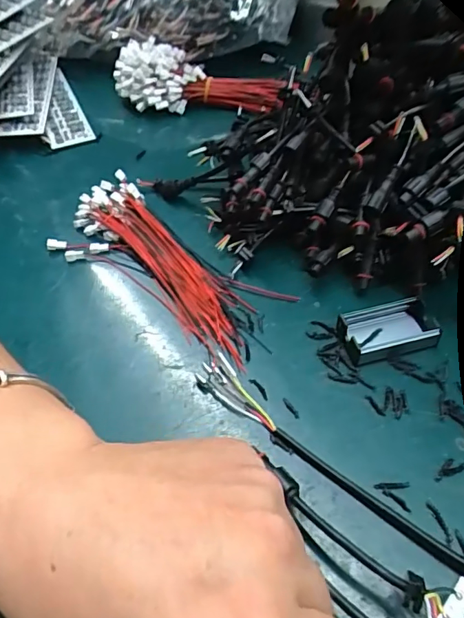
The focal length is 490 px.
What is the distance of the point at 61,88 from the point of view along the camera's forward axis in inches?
20.28

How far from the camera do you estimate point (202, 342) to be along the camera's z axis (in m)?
0.301

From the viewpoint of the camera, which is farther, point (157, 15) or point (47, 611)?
point (157, 15)

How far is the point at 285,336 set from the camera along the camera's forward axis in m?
0.302

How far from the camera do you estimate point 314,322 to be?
30.4cm

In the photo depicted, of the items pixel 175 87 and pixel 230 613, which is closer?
pixel 230 613

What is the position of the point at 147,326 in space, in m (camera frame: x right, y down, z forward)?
(-0.054, 0.011, 0.314)

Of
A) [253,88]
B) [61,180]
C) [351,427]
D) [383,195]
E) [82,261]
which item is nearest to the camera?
[351,427]

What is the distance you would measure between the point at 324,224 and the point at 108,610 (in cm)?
24.5

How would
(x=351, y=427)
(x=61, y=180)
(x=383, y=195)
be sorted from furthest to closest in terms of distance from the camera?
1. (x=61, y=180)
2. (x=383, y=195)
3. (x=351, y=427)

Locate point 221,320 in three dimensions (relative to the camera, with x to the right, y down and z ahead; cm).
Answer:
(-0.7, 0.7, 31.0)

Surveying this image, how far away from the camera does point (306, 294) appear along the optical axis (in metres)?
0.321

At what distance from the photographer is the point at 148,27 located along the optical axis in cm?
51.2

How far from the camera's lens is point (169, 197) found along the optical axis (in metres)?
0.398

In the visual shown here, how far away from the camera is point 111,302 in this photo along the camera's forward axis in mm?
330

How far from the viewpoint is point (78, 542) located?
0.459ft

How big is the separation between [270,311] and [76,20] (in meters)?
0.417

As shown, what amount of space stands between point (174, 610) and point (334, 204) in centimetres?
25.0

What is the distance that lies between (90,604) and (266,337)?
0.628 ft

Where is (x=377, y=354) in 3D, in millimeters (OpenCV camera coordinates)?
(83, 26, 280)

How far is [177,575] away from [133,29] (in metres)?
0.523

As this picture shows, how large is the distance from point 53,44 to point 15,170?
196 millimetres

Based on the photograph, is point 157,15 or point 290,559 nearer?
point 290,559
